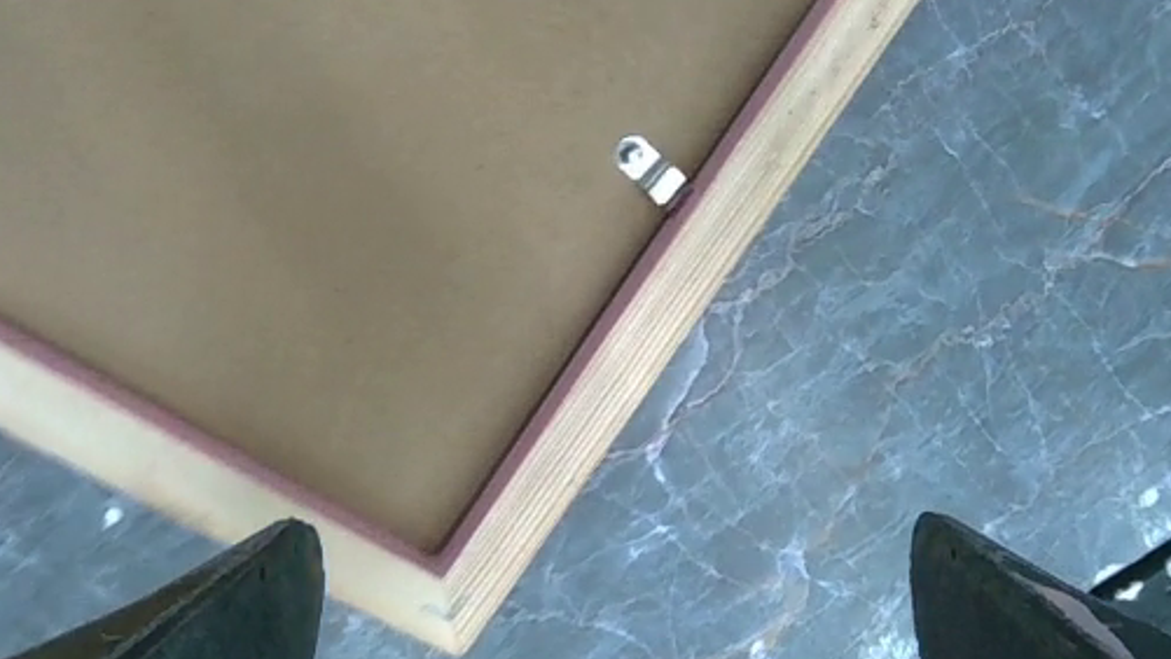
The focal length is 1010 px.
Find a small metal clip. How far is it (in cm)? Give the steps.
Location: (641, 162)
Endpoints: (620, 144), (678, 195)
Size in the image = sqrt((678 - 620)^2 + (195 - 144)^2) = 77 px
True size ≈ 1.7 cm
Depth = focal length * true size / size in the image = 1010 * 1.7 / 77 = 22.3 cm
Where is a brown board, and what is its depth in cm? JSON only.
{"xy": [178, 115], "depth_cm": 20.1}
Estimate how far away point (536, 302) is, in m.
0.230
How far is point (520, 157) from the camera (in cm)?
22.0
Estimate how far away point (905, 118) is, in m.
0.241
